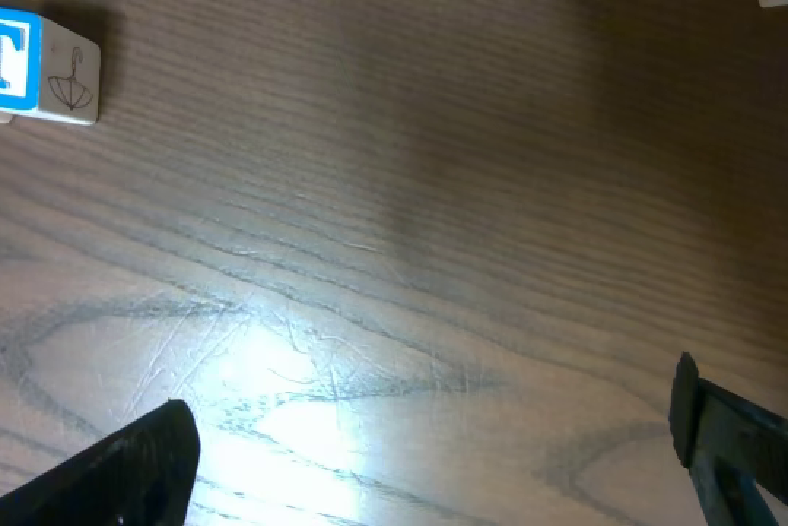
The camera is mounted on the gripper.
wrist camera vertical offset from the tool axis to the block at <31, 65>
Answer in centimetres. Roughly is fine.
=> up by 7 cm
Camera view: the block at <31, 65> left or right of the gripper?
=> left
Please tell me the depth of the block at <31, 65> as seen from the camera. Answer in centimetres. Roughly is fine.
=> around 15 cm
